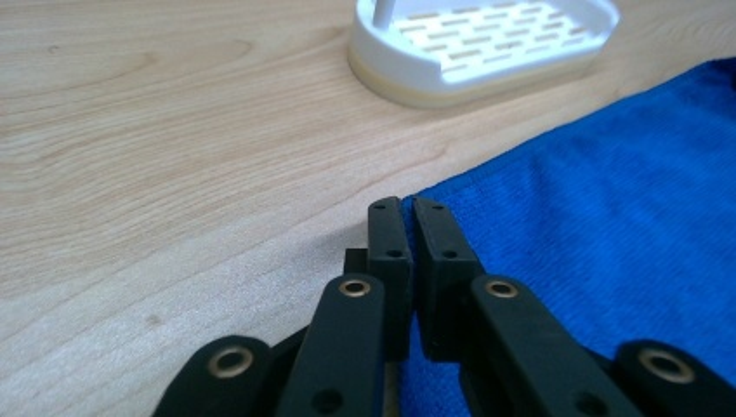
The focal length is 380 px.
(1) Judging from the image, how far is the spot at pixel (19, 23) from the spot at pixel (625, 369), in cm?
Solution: Roughly 23.4 cm
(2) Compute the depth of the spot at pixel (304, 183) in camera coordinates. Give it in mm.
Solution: Roughly 138 mm
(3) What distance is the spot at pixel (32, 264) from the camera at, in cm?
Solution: Roughly 10.4 cm
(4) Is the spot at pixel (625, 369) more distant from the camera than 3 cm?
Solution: Yes
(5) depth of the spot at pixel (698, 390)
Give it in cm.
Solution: Roughly 5.0 cm
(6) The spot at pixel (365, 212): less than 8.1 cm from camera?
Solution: No
